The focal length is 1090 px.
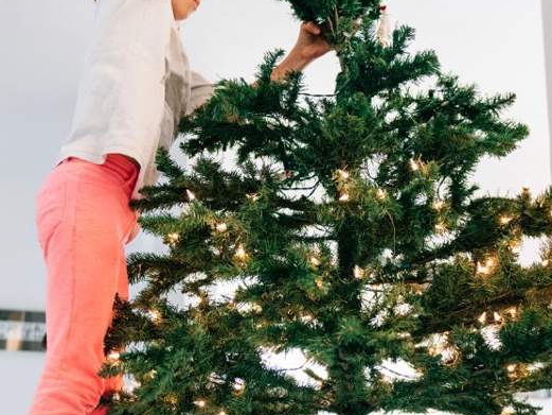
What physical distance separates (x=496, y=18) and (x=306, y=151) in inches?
139

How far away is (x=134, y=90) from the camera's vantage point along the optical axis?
1.96 meters

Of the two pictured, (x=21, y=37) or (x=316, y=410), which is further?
(x=21, y=37)

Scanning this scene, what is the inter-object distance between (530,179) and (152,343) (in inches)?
237

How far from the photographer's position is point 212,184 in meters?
1.80

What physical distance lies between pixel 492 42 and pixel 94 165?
371cm

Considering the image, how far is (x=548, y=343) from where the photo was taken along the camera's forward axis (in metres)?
1.64

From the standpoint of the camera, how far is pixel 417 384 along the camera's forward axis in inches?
66.2

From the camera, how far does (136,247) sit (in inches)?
258

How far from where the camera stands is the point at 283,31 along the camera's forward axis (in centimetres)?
510

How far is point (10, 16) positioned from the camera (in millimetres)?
4932

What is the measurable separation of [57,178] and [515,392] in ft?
2.82

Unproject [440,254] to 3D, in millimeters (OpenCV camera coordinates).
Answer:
(263, 75, 1765)

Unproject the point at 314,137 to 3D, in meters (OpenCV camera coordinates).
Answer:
(0.06, -0.11, 1.73)

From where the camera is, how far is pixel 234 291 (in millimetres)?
1649

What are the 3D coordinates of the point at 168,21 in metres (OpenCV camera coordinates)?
(-0.20, -0.35, 2.04)

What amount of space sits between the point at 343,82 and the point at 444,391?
1.72ft

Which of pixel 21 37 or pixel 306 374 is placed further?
pixel 21 37

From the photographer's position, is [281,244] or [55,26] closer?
[281,244]

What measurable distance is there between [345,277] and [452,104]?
34cm

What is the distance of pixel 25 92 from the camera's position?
5768mm
